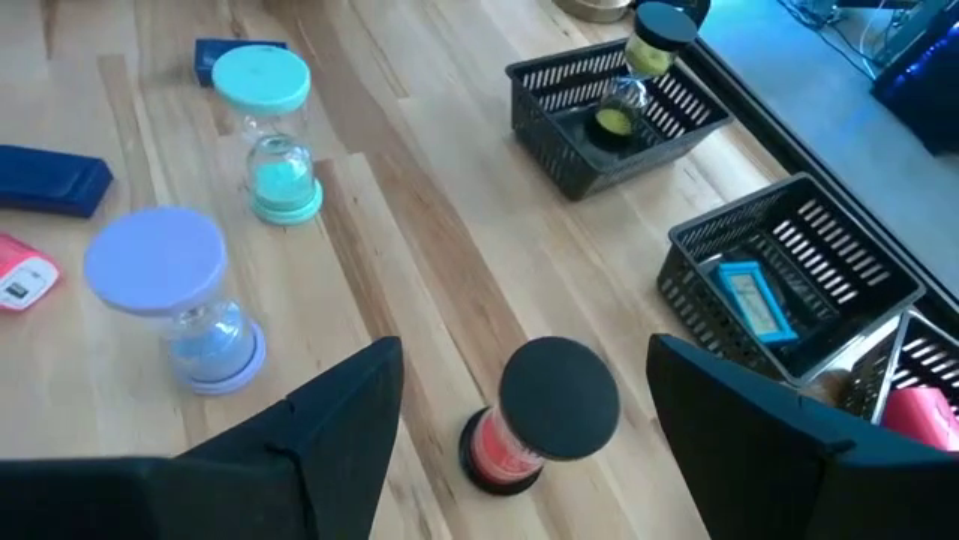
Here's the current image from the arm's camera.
Operator: Along the horizontal axis, is the lavender timer located at [167, 297] right of the end effector? Write 1 for yes and 0 for no.
Robot: 0
Operator: quick one: gripper goes right, does it move toward the teal timer located at [268, 134]? Write 1 for yes and 0 for no.
Robot: 0
Operator: vertically in the picture, does the teal timer located at [268, 134] go down or up to reach the lavender timer located at [167, 297]?
Robot: down
